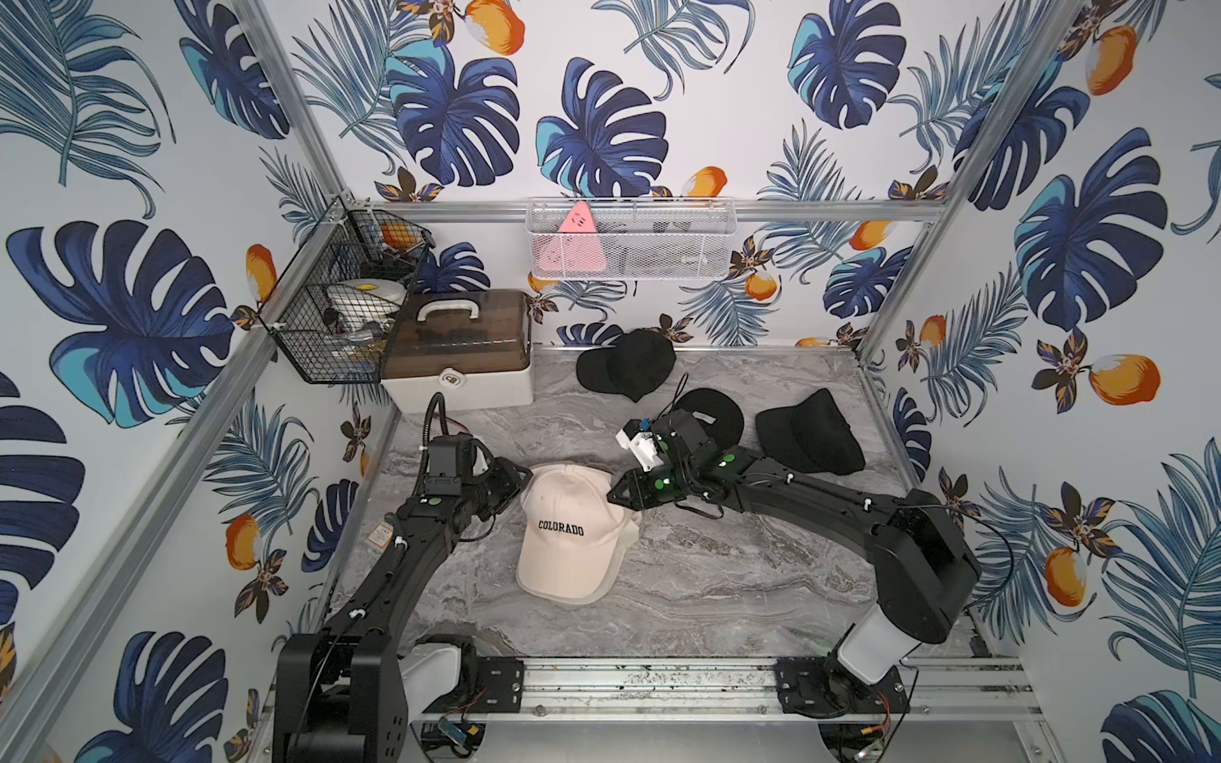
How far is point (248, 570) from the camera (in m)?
0.71
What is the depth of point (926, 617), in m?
0.46
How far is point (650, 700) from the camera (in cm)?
75.2
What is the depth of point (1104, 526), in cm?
64.3
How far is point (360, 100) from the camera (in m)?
0.81
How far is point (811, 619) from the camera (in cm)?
83.0
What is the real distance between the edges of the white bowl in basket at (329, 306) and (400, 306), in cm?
12.3
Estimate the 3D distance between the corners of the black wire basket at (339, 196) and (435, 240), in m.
0.20
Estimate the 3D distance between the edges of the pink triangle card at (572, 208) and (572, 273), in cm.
11.9
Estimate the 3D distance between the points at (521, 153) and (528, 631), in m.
0.86
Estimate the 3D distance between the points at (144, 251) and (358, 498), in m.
0.61
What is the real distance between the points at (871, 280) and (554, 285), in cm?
74.1
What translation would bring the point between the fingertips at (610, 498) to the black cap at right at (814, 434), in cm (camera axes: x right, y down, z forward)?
44.0, -9.8, 20.1
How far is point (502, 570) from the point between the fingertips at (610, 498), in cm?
25.6
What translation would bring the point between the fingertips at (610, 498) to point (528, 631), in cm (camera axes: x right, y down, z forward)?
-14.2, 22.8, -1.1
